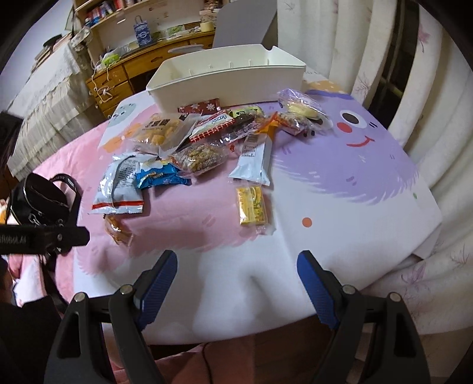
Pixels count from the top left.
Input: open gripper how much for the yellow packet near (252, 208)?
Output: 2.8 cm
Input: If you measured the yellow packet near (252, 208) with a tape, what would you get along its longest side?
Output: 4.3 cm
Input: depth from camera for the yellow packet near (252, 208)
Output: 19.1 cm
